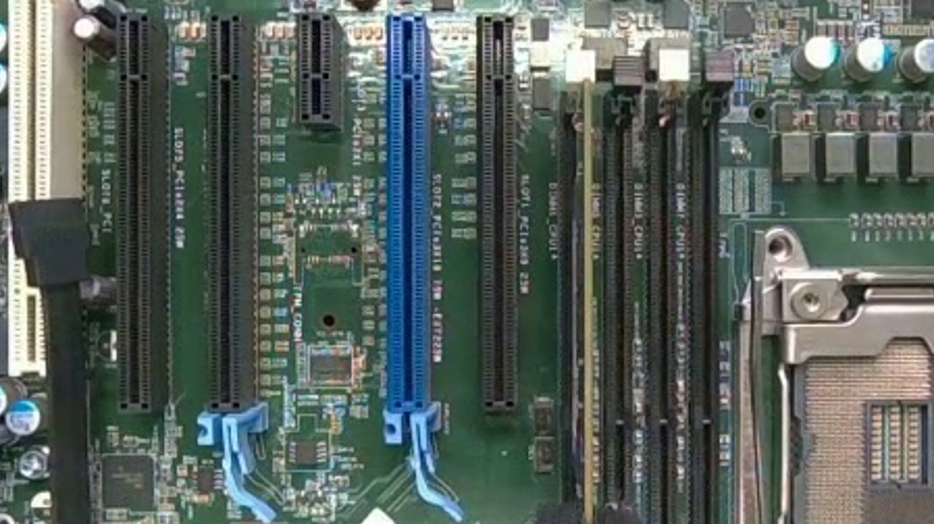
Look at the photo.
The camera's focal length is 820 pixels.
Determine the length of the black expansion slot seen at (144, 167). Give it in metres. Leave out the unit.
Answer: 0.090
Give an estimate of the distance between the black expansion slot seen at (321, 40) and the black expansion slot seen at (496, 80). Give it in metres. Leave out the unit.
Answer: 0.041
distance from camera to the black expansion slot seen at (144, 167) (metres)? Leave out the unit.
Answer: 0.189
